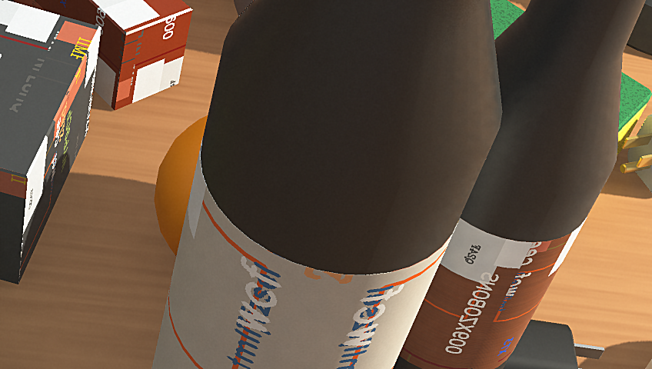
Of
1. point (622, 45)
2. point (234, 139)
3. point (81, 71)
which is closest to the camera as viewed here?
point (234, 139)

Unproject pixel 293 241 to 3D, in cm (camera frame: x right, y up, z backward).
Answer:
(-0.8, -1.5, -32.7)

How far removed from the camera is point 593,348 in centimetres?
52.3

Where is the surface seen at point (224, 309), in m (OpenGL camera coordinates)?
(-0.028, -0.035, -0.357)

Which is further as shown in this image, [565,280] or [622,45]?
[565,280]

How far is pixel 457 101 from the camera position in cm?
30.8

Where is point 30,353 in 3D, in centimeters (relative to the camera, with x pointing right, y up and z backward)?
(-11.0, -6.3, -47.4)

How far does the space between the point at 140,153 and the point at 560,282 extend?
0.638ft

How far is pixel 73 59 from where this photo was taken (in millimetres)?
499

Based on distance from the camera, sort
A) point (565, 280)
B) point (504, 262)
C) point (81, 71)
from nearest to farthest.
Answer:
1. point (504, 262)
2. point (81, 71)
3. point (565, 280)

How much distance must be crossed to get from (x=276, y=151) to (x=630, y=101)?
1.074 feet

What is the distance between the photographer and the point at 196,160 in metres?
0.479

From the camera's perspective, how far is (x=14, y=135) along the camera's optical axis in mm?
463

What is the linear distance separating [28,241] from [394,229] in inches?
8.35

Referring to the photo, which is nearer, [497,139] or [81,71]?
[497,139]

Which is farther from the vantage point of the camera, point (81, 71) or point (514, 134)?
point (81, 71)

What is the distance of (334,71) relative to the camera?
0.300 meters

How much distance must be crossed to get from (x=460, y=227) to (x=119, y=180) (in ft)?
0.619

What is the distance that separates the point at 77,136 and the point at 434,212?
0.813ft

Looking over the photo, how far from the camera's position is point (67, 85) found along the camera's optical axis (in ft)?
1.600

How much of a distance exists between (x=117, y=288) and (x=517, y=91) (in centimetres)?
19.8

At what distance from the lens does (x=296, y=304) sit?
34.3 centimetres

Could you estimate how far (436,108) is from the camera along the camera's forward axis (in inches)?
12.03
